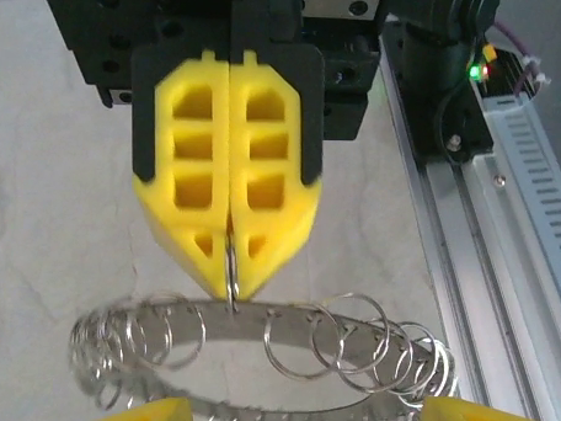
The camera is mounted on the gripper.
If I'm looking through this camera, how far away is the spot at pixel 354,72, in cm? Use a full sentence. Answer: From where the picture was taken, the spot at pixel 354,72 is about 17.2 cm away.
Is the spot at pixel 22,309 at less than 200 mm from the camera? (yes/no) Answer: No
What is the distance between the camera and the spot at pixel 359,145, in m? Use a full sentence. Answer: The camera is separated from the spot at pixel 359,145 by 0.448 m.
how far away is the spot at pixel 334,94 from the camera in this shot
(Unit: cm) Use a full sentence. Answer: The depth of the spot at pixel 334,94 is 18.1 cm.
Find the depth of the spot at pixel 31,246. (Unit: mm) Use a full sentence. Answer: The spot at pixel 31,246 has a depth from the camera of 429 mm.
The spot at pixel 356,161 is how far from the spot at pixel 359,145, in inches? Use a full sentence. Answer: In the real scene, the spot at pixel 359,145 and the spot at pixel 356,161 are separated by 0.8 in, point to point.
